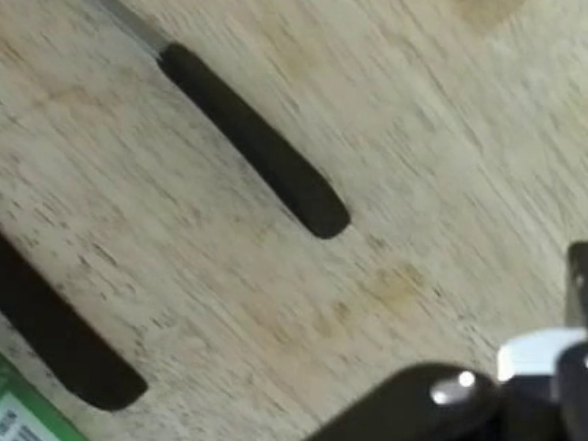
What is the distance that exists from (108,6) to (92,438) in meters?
0.143

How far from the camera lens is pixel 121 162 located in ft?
1.090

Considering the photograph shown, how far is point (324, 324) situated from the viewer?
0.341 meters

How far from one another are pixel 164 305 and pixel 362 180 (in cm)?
7.5

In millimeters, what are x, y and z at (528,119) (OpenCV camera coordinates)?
(70, -30, 312)

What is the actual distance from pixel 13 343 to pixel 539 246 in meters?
0.167

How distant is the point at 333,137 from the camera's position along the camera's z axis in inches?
12.65

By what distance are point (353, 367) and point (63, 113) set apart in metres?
0.117

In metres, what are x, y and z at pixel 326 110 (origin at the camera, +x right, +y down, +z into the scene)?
(0.010, -0.033, 0.319)

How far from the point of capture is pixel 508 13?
0.303 metres

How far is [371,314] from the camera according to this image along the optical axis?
338 mm

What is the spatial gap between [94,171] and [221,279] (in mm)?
50

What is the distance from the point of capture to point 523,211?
0.321 meters

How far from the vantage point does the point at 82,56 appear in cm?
32.3

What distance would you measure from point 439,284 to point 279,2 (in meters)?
0.099

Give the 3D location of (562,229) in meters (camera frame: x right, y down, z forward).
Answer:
(0.082, 0.003, 0.321)

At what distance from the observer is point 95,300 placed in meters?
0.349

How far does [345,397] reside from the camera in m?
0.349
